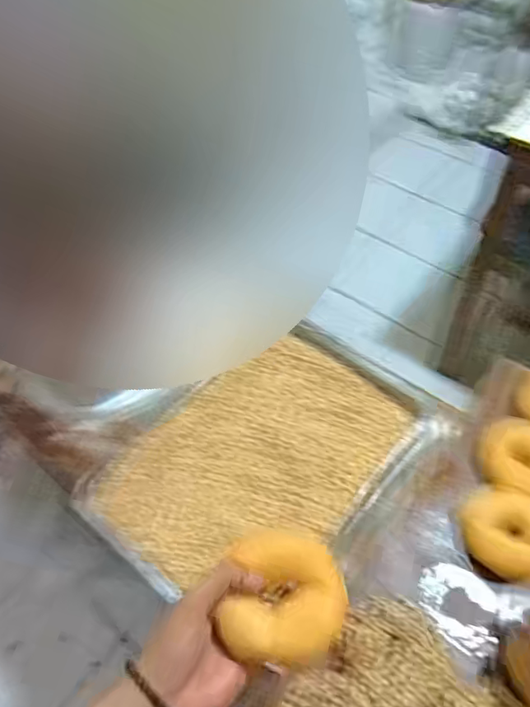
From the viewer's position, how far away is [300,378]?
0.771 meters

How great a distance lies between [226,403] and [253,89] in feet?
6.209

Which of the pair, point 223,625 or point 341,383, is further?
point 341,383

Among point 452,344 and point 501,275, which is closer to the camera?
point 501,275

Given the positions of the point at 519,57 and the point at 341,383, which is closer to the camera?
the point at 341,383

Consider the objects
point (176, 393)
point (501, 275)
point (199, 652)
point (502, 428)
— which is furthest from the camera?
point (501, 275)

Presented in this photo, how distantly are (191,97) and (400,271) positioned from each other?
973 millimetres

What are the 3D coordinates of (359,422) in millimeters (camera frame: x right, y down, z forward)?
(122, 89, 725)

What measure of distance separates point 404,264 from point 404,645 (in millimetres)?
1740

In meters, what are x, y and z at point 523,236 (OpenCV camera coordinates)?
(0.613, -0.279, 1.332)

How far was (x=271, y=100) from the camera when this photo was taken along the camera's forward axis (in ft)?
7.283

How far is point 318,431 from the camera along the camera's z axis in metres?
0.725

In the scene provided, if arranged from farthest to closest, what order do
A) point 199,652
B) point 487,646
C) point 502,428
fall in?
point 502,428 > point 487,646 > point 199,652

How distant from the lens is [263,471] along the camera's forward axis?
0.700 m

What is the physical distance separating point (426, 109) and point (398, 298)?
3.603ft

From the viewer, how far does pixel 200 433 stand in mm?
734

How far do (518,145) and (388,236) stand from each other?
2.995 ft

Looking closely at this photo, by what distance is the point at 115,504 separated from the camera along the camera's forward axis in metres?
0.669

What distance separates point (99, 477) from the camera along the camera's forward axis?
0.691 metres

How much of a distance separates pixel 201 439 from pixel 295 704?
31.7 cm

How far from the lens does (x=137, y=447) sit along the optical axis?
716 mm

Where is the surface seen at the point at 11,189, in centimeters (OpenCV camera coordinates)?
(-43.7, -28.1, 96.4)

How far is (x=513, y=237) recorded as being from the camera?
4.430ft
